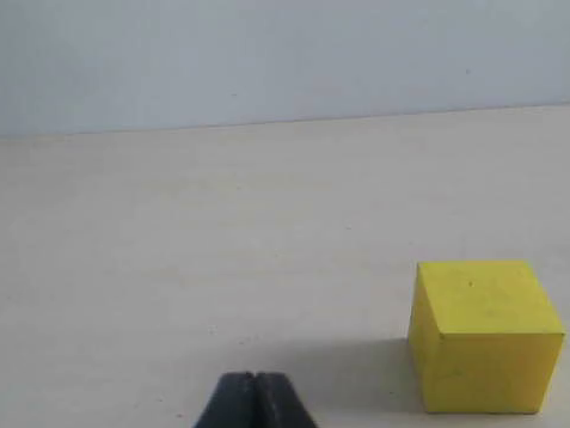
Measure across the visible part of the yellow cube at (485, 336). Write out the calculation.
Real span ≈ 8.2 cm
Opposite edges: (485, 412), (487, 260)
Apparent span = √((487 − 485)² + (412 − 260)²) = 152 px
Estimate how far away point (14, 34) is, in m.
0.611
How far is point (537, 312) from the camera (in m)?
0.294
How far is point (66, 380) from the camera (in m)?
0.363
